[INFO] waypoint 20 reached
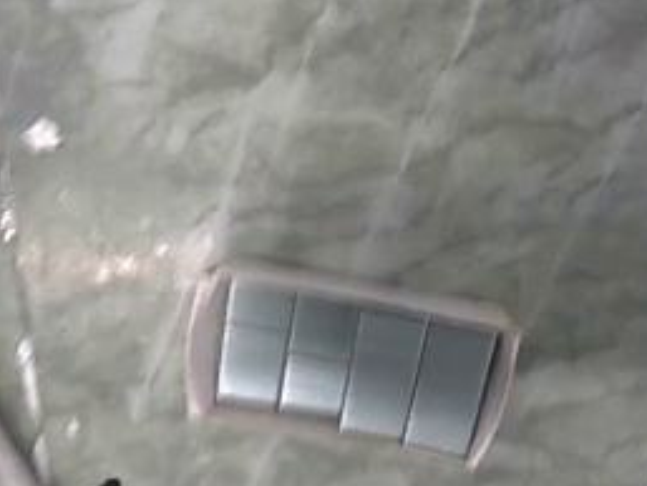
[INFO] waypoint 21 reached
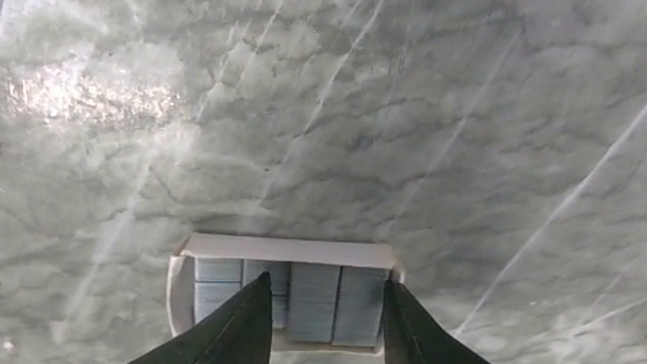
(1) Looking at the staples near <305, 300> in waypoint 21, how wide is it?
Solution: 1.3cm.
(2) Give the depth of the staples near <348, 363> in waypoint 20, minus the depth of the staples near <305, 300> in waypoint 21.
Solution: 3.2cm.
